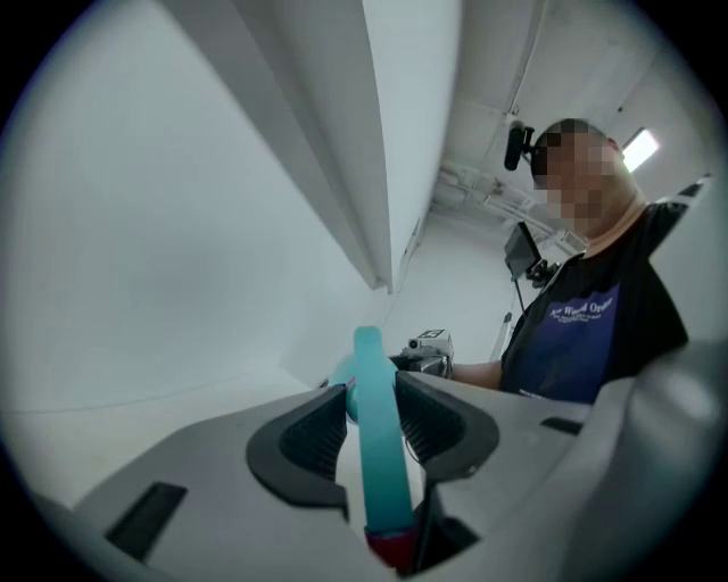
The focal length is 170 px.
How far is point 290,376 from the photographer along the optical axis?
0.594 m

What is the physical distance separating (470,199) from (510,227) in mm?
894

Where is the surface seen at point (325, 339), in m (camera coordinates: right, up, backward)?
(-0.251, -0.302, -1.013)

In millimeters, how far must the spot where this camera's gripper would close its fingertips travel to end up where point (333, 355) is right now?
1379

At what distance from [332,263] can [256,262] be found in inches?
14.56

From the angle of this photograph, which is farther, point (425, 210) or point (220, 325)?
point (425, 210)

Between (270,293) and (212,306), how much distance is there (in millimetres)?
162

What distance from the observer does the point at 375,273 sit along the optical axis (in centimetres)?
158.1

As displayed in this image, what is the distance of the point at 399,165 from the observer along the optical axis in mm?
451

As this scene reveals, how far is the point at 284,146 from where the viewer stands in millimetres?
260

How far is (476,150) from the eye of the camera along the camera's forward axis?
4.384 feet

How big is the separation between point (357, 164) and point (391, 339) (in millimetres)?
2146

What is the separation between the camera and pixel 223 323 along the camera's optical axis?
0.312m

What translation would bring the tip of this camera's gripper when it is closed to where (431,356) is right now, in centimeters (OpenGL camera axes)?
(11.6, -7.4, -19.7)

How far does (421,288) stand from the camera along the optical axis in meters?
2.353

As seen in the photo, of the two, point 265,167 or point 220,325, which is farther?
point 220,325

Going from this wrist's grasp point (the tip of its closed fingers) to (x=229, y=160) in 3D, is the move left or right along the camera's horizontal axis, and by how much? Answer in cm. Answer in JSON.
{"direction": "left", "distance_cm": 22.3}

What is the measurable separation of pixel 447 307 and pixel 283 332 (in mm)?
2207

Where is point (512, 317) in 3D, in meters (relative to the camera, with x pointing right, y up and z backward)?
(2.171, -0.415, -2.109)

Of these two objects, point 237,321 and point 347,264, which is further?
point 347,264

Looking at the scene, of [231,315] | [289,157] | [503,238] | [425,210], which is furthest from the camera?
[503,238]

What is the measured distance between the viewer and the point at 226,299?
0.302 m

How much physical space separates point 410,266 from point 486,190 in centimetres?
143.7

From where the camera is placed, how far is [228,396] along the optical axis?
0.334m

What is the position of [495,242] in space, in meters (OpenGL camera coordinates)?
(2.042, 0.756, -2.322)

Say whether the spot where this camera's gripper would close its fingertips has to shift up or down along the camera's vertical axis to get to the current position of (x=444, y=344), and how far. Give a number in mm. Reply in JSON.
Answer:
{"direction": "down", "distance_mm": 56}

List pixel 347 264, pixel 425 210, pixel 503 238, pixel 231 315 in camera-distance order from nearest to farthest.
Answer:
pixel 231 315 → pixel 347 264 → pixel 425 210 → pixel 503 238
